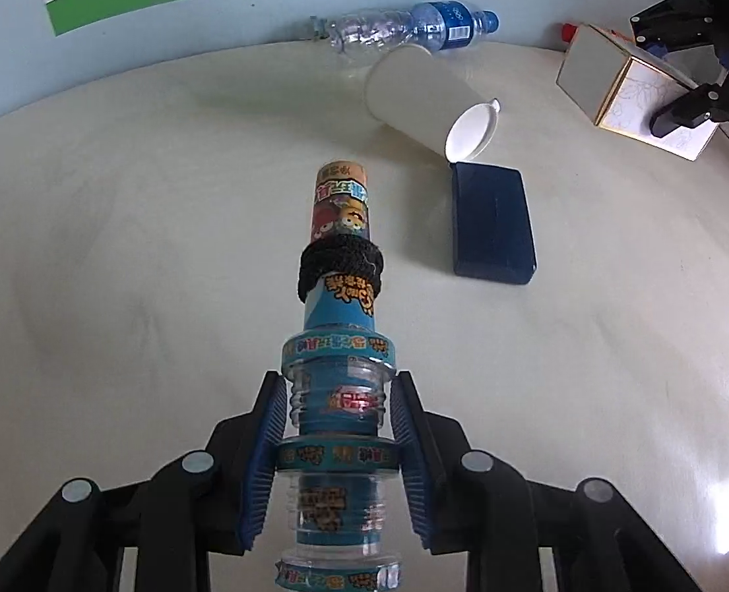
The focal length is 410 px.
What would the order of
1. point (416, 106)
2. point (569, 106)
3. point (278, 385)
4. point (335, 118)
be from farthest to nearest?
1. point (569, 106)
2. point (335, 118)
3. point (416, 106)
4. point (278, 385)

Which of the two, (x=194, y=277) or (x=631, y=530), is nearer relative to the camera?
(x=631, y=530)

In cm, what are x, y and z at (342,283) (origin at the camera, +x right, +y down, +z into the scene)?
(-0.6, -0.3, 11.4)

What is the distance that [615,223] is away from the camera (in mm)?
281

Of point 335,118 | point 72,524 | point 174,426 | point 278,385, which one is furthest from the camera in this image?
point 335,118

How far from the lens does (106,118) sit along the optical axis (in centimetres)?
33.4

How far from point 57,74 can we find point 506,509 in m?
0.63

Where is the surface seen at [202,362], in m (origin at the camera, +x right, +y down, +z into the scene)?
(-0.089, 0.037, 0.209)

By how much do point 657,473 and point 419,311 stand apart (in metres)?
0.18

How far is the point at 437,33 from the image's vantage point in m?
0.37

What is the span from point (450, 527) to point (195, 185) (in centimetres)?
28.8

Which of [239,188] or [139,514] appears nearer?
[139,514]

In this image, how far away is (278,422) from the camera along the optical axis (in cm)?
10.0

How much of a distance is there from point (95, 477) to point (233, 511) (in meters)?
0.17

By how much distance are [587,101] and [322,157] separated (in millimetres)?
196

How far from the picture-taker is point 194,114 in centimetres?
33.1

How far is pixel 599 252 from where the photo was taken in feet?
0.87

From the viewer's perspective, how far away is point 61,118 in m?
0.34

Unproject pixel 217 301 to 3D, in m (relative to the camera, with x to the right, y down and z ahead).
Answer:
(-0.087, 0.003, 0.230)

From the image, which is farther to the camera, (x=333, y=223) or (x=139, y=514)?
(x=333, y=223)

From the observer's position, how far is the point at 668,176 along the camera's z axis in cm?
32.7

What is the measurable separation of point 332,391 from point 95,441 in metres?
0.17

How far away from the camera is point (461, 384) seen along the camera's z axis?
0.21m
